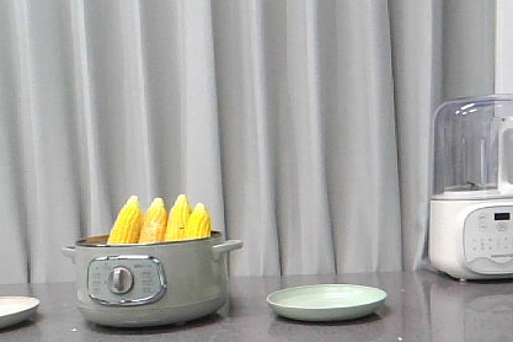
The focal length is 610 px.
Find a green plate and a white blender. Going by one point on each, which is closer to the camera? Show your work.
Green plate: pixel (363, 302), depth ~ 101.2 cm
White blender: pixel (482, 202), depth ~ 119.0 cm
Compare the depths: 101.2 < 119.0
Closer to the camera: green plate
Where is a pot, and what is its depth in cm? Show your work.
Location: (133, 286)
Edge pixels: (76, 282), (226, 277)
Span in the image = sqrt((226 - 76)**2 + (282 - 277)**2) = 150 px
True span ~ 23.0 cm
Distance = focal length * true span / span in the image = 610 * 23.0 / 150 = 93.5 cm
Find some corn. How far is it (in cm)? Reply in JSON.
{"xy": [124, 233], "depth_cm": 104.8}
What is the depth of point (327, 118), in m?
1.377
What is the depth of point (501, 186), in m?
1.222
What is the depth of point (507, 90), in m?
1.368
